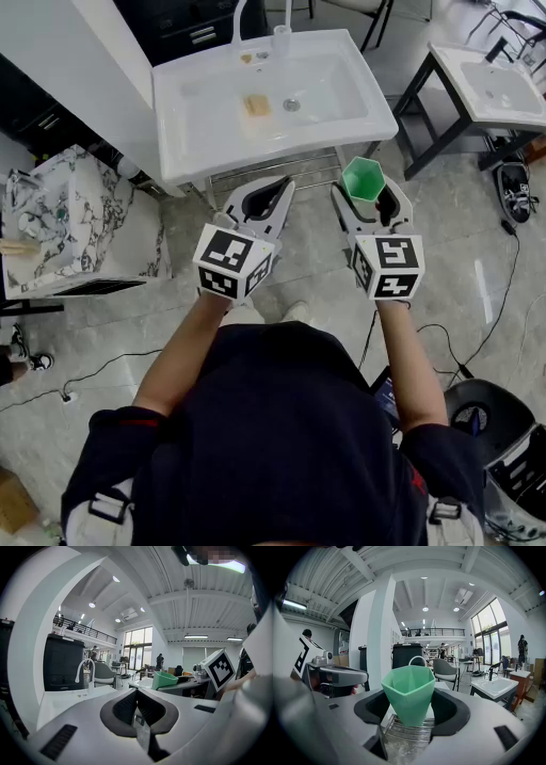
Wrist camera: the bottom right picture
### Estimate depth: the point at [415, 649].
100.3 cm

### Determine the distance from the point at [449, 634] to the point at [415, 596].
453.0 cm

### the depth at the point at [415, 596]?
405.5 cm

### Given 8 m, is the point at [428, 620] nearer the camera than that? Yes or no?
yes

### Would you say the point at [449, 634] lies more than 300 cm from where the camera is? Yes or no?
yes

